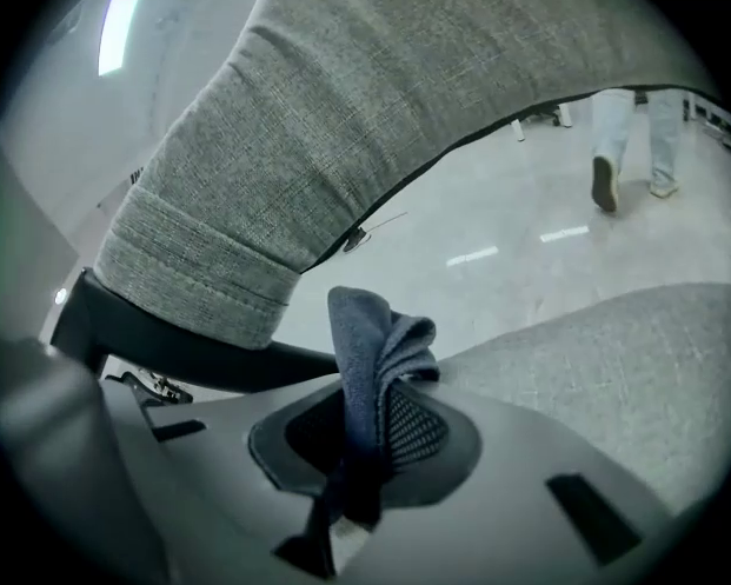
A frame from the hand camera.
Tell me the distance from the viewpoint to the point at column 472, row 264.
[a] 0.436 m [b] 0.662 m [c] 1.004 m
[b] 0.662 m
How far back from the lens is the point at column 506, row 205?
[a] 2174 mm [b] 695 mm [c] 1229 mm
[b] 695 mm
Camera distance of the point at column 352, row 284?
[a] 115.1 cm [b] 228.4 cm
[a] 115.1 cm
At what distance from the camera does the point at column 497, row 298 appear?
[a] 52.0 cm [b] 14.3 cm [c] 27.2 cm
[a] 52.0 cm
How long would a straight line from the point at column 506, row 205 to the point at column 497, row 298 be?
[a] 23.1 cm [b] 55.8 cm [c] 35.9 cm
[b] 55.8 cm
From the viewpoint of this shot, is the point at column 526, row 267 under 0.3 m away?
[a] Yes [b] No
[b] No
